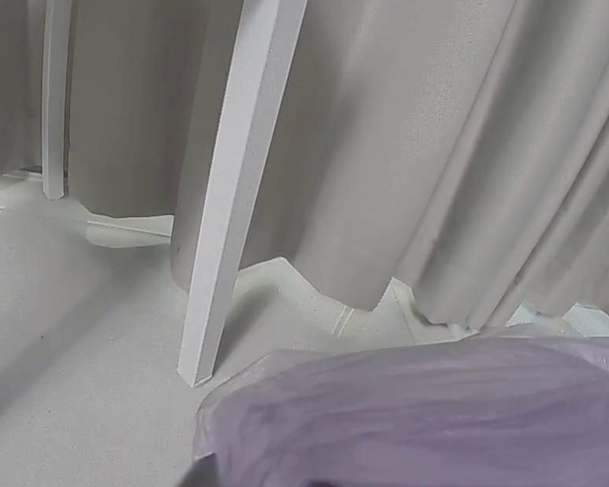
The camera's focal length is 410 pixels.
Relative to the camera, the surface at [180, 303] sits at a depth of 46.3 centimetres.
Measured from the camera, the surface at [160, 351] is 39.9 centimetres away.
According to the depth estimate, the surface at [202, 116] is 37.2 centimetres from the camera.
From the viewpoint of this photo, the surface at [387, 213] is 44.2 centimetres away.
